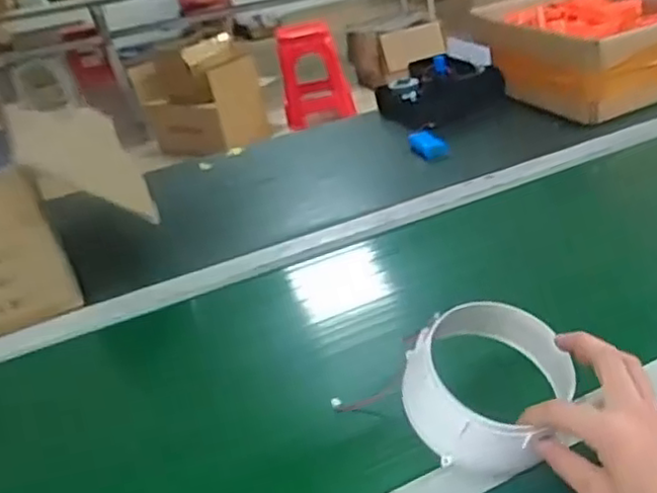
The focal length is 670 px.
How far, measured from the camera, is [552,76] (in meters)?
1.003

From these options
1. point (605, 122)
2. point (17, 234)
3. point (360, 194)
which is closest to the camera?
point (17, 234)

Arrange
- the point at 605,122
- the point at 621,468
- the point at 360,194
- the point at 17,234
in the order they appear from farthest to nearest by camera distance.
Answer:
the point at 360,194, the point at 605,122, the point at 17,234, the point at 621,468

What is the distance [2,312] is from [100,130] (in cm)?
38.2

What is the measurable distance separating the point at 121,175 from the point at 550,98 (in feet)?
2.198

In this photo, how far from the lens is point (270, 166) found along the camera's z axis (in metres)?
1.183

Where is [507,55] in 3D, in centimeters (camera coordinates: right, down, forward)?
(30.5, -31.9, 110.9)

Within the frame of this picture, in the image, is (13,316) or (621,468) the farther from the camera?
(13,316)

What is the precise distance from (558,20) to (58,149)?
0.794 meters

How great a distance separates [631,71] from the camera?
99.3cm

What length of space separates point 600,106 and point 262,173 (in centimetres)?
56.0

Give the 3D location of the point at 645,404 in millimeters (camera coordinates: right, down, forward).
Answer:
(202, 100, 388)

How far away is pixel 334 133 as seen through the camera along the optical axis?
1215 mm

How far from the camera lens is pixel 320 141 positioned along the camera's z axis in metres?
1.208

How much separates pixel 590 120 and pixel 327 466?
28.93 inches

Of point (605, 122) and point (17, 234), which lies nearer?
point (17, 234)

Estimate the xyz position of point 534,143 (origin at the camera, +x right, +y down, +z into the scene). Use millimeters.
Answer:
(386, -193, 1211)

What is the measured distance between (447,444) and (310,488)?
2.516 feet

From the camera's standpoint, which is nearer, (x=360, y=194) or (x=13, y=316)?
(x=13, y=316)

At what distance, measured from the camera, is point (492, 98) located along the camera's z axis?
3.936 ft

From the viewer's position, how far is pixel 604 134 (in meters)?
1.039

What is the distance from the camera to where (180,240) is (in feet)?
3.595

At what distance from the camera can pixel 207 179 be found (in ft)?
3.712
